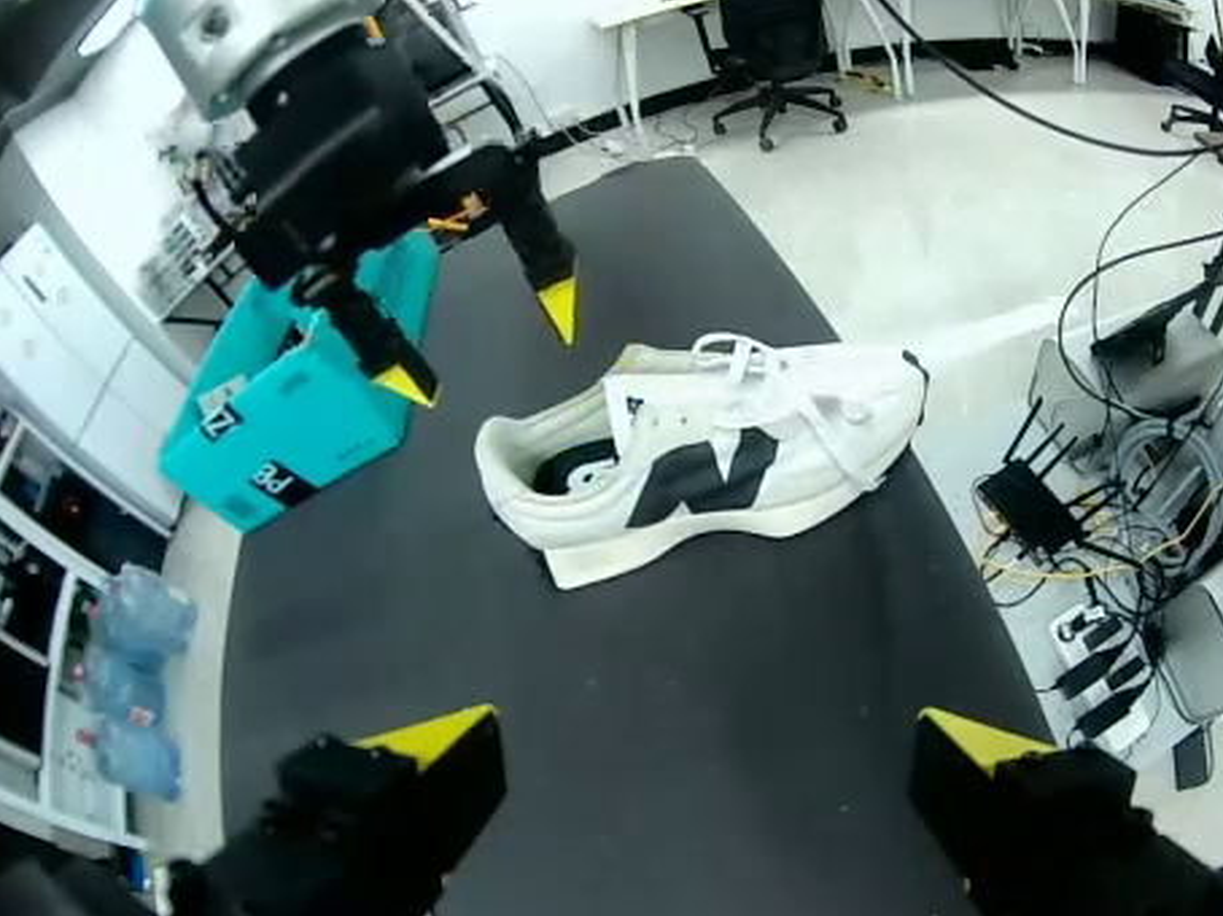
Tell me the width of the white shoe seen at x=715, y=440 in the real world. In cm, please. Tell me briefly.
Probably around 11.6cm.
